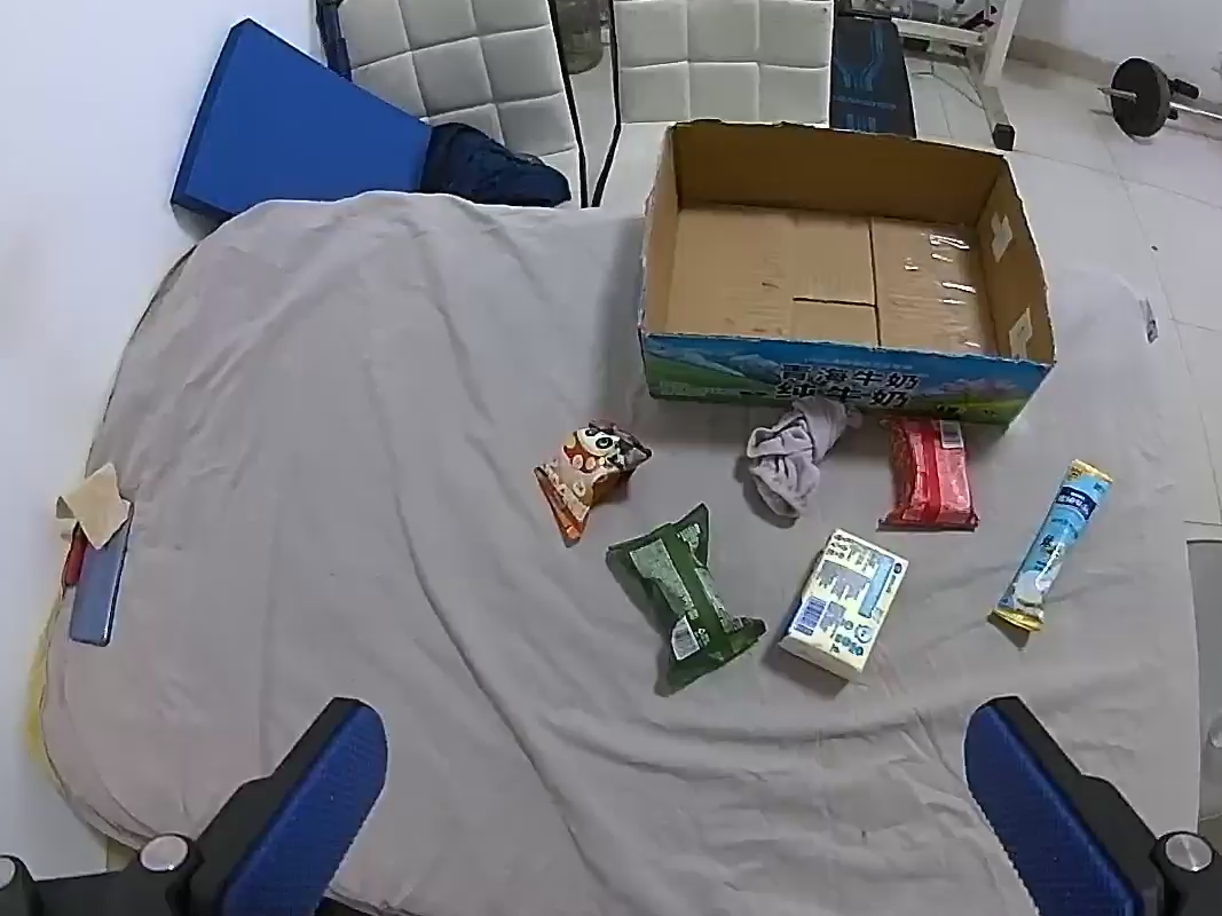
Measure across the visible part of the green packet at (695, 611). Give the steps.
Physical span ≈ 11.1 cm
Edge pixels: (657, 528), (721, 665)
Span in pixels = √((721 - 657)² + (665 - 528)²) = 151 px
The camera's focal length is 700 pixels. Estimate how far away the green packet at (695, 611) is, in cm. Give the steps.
Depth = focal length · physical span / span in pixels = 700 · 11.1 / 151 = 51.5 cm
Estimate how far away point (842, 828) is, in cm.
44.5
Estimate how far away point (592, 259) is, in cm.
65.3
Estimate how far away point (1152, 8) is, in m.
1.499
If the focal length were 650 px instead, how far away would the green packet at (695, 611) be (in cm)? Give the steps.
Depth = focal length · physical span / span in pixels = 650 · 11.1 / 151 = 47.8 cm
